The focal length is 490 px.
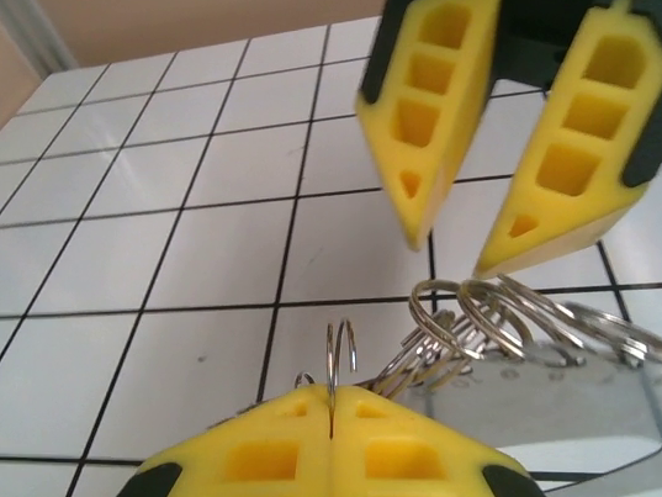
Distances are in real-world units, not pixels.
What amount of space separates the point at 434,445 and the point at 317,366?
21.7cm

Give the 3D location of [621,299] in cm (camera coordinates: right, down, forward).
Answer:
(16.0, 2.8, 26.9)

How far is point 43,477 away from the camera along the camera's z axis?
276mm

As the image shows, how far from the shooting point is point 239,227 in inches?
14.75

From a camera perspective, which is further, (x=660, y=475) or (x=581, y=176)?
(x=660, y=475)

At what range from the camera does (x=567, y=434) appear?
228 millimetres

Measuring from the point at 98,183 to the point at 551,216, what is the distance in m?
0.445

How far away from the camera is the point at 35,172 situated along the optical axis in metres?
0.496

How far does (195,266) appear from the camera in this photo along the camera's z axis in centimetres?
35.7

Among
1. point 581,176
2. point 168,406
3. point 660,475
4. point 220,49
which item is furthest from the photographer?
point 220,49

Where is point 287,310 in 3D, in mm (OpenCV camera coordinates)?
(-28, 39, 314)

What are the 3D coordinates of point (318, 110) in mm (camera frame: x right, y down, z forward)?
(-12, -130, 454)

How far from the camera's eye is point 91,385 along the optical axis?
309mm

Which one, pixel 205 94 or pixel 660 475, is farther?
pixel 205 94

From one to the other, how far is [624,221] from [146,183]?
1.244 ft

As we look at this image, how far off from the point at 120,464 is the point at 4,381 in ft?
0.397

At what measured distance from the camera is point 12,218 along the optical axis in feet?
1.474

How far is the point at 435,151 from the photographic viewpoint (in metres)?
0.114

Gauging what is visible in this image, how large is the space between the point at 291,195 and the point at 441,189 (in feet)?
0.869

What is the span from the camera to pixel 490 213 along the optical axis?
1.079 ft

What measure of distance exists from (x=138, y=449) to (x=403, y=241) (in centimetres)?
20.4

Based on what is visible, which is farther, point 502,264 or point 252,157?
point 252,157

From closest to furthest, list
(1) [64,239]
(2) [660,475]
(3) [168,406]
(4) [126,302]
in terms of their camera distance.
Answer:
1. (2) [660,475]
2. (3) [168,406]
3. (4) [126,302]
4. (1) [64,239]
